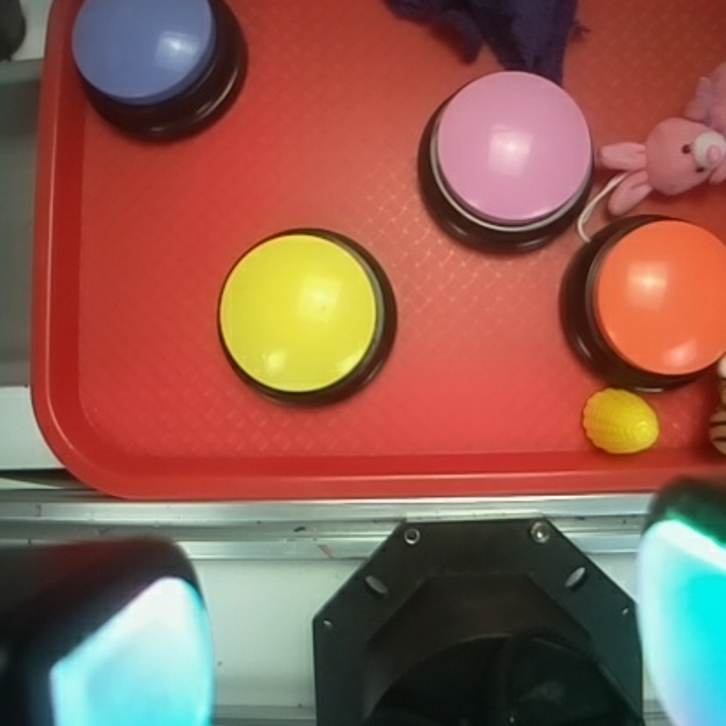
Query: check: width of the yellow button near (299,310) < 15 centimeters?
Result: yes
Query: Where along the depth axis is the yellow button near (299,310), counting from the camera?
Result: Roughly 25.5 centimeters.
